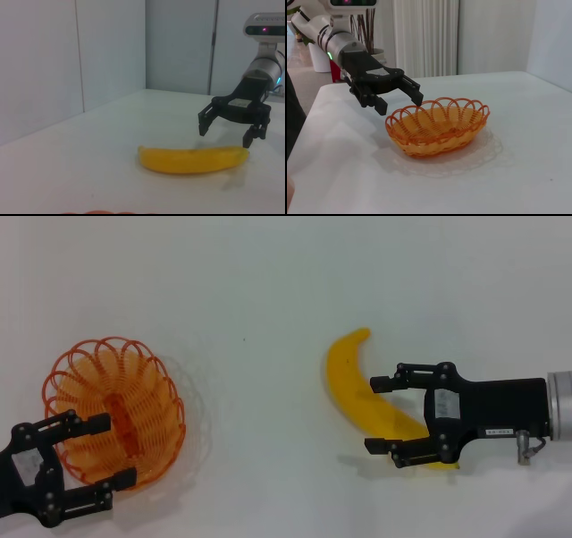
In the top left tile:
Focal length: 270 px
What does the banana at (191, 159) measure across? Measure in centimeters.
4.1 cm.

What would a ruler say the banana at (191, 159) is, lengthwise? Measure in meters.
0.180 m.

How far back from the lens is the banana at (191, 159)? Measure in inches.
17.1 in.

